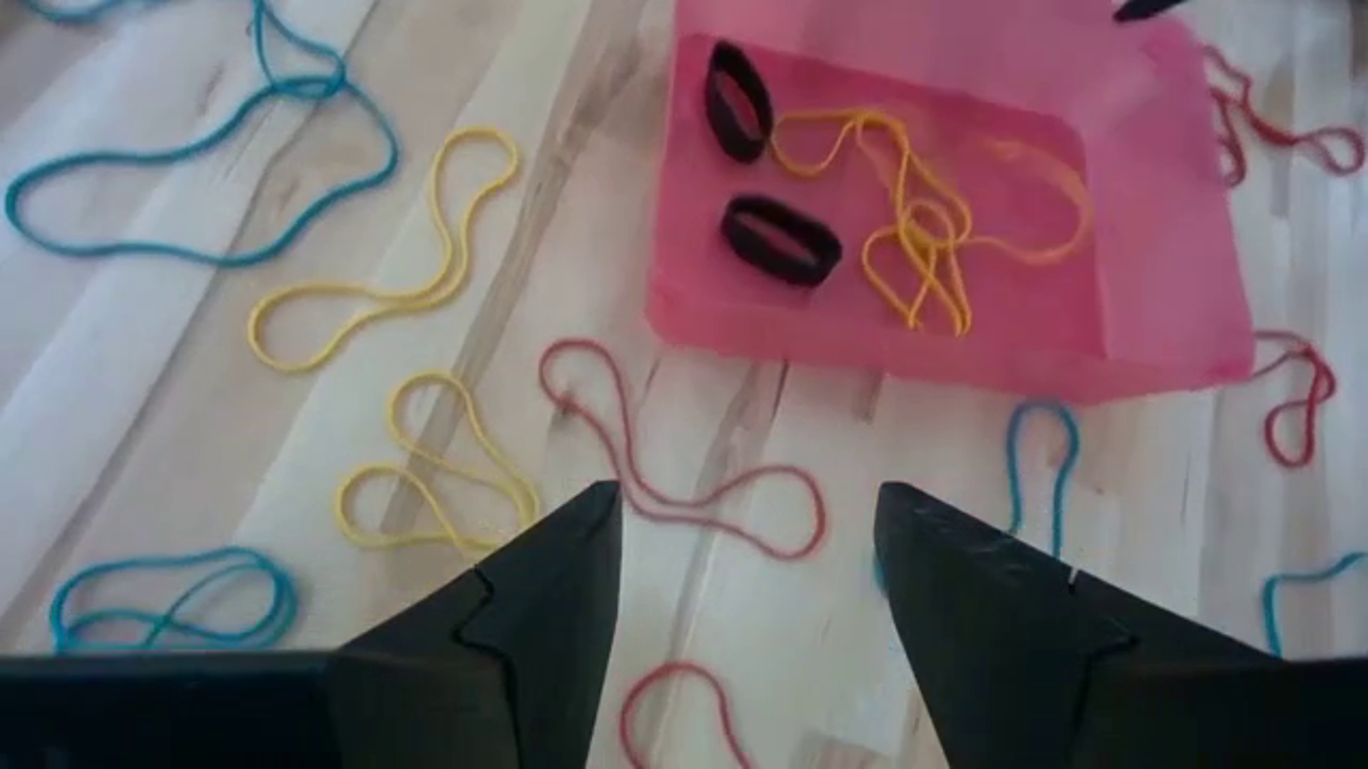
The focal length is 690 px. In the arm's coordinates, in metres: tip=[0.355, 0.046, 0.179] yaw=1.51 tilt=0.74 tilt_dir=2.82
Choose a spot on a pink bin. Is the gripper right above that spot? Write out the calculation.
Pink bin: pixel (1118, 323)
Spot straight below the gripper: (618, 593)
Offset right in the picture ≈ 0.246 m
Offset up in the picture ≈ 0.132 m
Picture right, in the arm's axes = (cos(yaw), sin(yaw)) = (cos(1.51), sin(1.51)) = (0.061, 0.998)
Picture up, in the arm's axes = (-sin(yaw), cos(yaw)) = (-0.998, 0.061)
Move = offset right × picture right + offset up × picture up = 0.246 × (0.061, 0.998) + 0.132 × (-0.998, 0.061) = (-0.117, 0.254) m
New position = tip + move = (0.355, 0.046) + (-0.117, 0.254) = (0.238, 0.300) m
Length of the move = √((-0.117)² + 0.254²) = 0.280 m
Lined up (within 0.02 m)? 0.280 ≥ 0.02, so no
